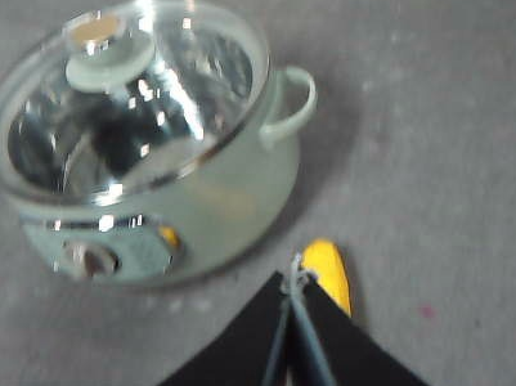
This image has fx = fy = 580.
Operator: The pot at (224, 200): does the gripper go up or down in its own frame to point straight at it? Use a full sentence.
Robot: In the end effector's frame, the vertical direction toward the pot at (224, 200) is down.
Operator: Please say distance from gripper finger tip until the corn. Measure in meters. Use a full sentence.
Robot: From the fingertips, the distance to the corn comes to 0.316 m.
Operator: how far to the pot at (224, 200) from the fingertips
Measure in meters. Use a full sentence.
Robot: From the end effector fingertips to the pot it is 0.305 m.
